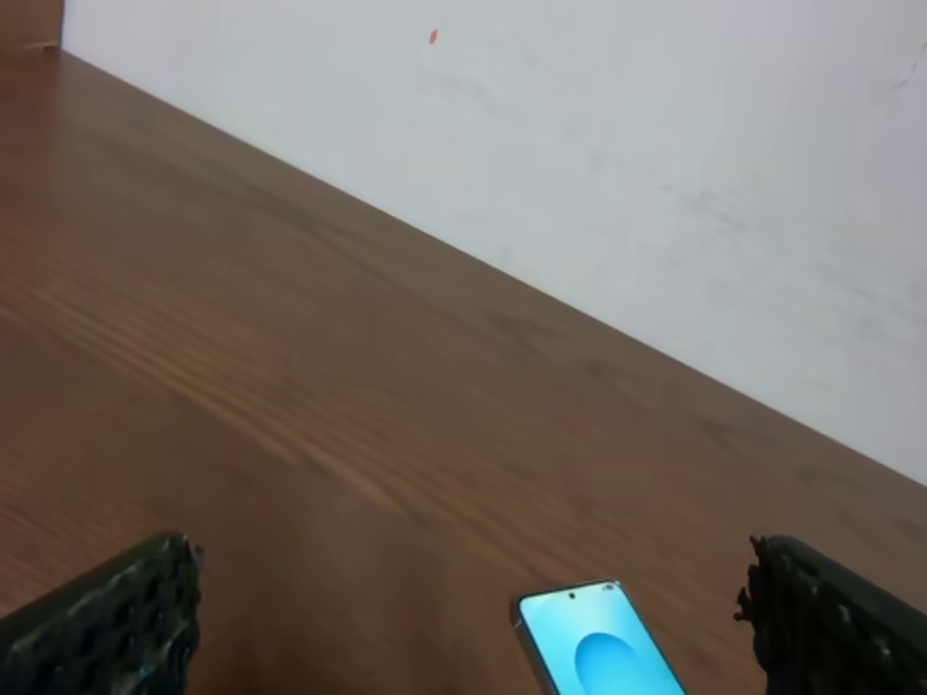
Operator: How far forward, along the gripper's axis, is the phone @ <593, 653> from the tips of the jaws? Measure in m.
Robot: 0.127 meters
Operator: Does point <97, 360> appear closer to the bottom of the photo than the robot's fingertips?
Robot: no
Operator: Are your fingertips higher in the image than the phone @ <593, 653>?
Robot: yes
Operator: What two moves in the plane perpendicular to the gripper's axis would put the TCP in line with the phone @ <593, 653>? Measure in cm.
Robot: 5.7 centimeters to the right; 18.2 centimeters down
